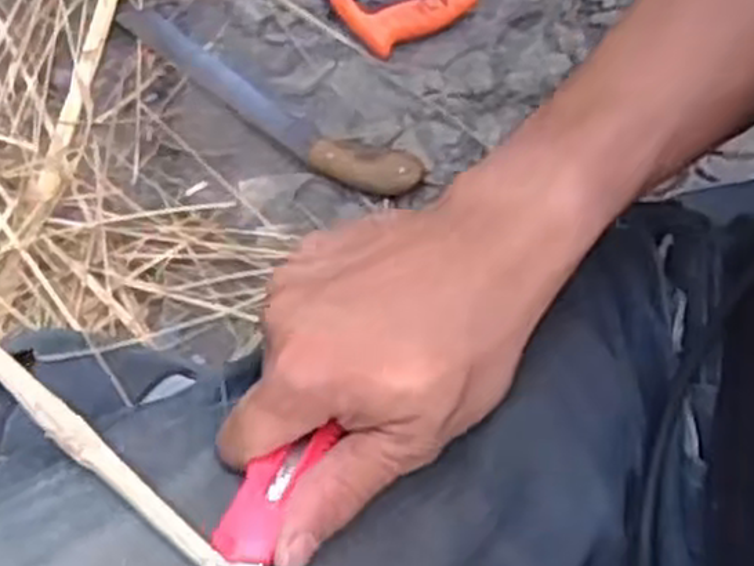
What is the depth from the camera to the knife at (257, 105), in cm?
91.9
